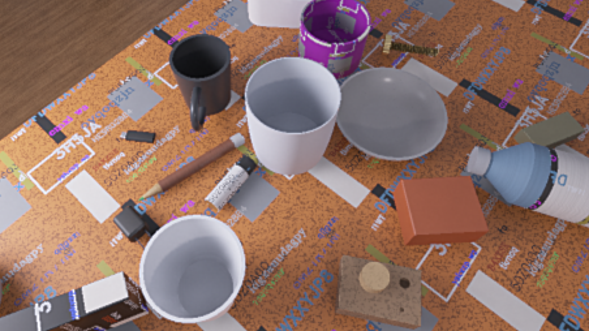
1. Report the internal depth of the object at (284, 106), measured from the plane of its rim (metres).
approx. 0.100 m
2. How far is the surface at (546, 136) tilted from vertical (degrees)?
approx. 89 deg
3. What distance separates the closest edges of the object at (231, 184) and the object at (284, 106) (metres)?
approx. 0.008 m
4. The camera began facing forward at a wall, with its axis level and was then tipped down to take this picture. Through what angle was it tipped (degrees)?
approx. 63 deg
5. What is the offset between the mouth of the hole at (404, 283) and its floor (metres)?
approx. 0.009 m
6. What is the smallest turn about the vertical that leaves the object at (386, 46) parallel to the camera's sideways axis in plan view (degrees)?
approx. 11 deg
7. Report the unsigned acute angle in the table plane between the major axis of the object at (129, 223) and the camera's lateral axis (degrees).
approx. 42 deg
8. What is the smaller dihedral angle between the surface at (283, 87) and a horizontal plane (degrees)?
approx. 87 deg
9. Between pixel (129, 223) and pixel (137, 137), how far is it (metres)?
approx. 0.118 m
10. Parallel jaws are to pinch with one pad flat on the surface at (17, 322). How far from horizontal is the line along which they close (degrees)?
approx. 90 deg
